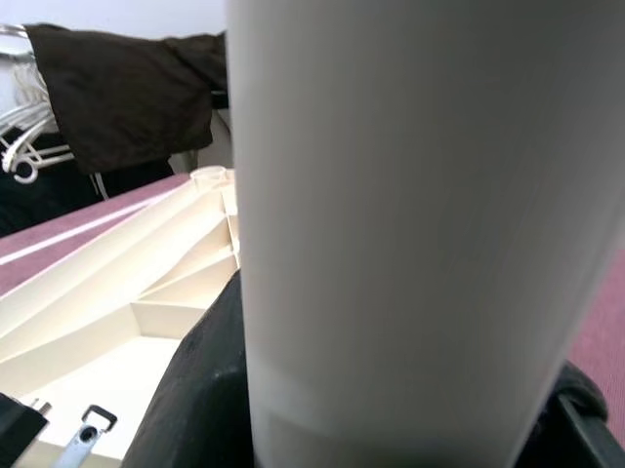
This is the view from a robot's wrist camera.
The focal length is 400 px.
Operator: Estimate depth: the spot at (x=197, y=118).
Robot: 90.6 cm.
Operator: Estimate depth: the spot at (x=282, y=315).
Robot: 5.7 cm.
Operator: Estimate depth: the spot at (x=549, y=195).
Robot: 4.6 cm.
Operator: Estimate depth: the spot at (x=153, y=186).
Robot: 74.3 cm.
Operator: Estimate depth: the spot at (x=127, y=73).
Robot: 78.6 cm.
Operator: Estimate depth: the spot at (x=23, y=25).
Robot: 70.8 cm.
